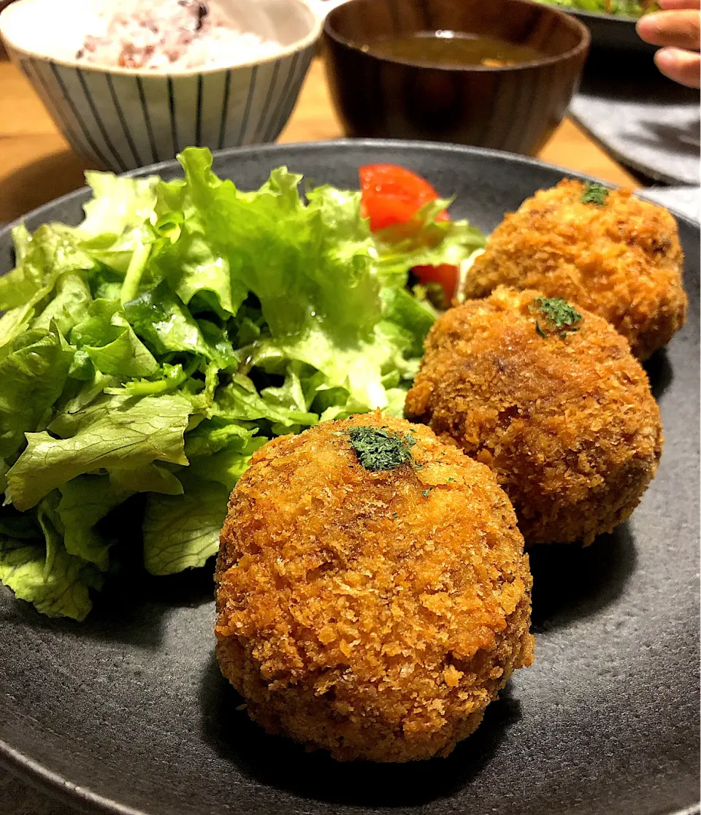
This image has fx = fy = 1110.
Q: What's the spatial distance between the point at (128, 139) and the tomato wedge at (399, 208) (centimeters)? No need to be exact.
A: Roughly 10 centimeters.
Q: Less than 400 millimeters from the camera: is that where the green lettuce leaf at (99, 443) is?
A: Yes.
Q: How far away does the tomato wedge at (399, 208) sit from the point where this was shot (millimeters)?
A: Roughly 348 millimeters.
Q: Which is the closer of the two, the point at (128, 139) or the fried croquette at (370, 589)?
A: The fried croquette at (370, 589).
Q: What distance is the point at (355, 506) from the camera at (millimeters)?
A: Roughly 228 millimeters.
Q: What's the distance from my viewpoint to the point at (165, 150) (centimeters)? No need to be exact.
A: Roughly 38 centimeters.
